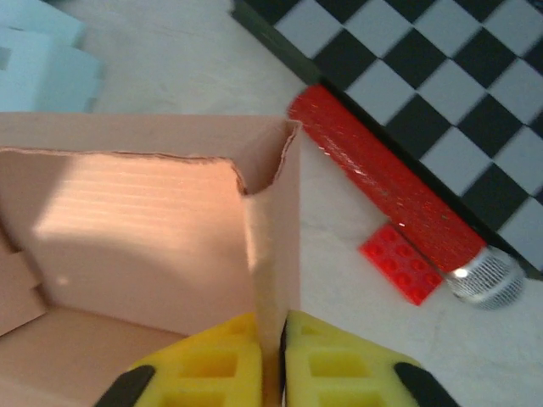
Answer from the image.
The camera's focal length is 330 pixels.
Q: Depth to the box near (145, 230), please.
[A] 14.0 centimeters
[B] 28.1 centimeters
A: [A]
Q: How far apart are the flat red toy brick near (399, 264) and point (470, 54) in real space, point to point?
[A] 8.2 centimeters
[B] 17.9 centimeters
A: [B]
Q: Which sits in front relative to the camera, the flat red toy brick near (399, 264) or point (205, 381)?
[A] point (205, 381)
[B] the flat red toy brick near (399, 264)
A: [A]
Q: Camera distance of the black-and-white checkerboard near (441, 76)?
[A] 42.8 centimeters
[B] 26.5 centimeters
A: [B]
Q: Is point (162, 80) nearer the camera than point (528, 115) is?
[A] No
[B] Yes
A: [A]
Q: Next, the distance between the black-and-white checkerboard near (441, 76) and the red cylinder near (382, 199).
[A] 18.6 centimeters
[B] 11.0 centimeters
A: [B]
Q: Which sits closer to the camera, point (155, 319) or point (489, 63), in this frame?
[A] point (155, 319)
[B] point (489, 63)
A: [A]
